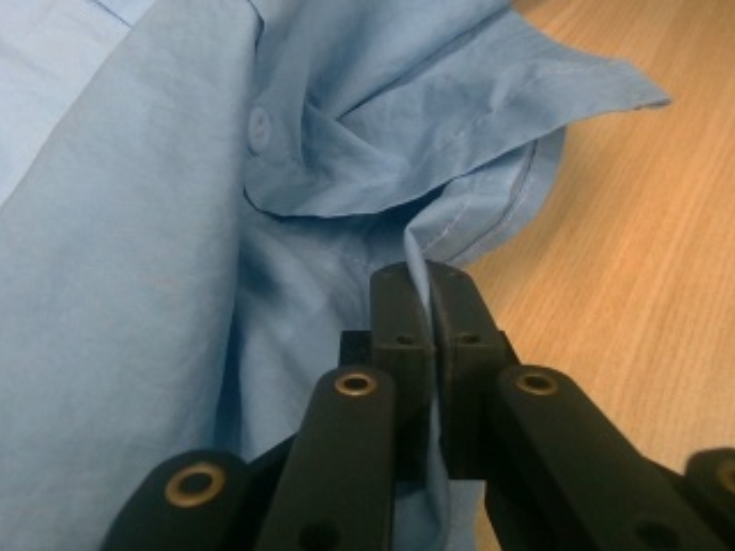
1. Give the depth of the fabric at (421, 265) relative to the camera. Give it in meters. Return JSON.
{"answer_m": 0.098}
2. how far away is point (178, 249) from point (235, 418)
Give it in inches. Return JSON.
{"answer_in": 1.4}
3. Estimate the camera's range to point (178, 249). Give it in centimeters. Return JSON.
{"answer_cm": 9.7}
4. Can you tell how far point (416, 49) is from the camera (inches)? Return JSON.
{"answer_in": 5.7}
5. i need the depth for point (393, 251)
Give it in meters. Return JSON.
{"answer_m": 0.118}
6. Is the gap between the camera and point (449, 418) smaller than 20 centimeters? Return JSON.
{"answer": true}
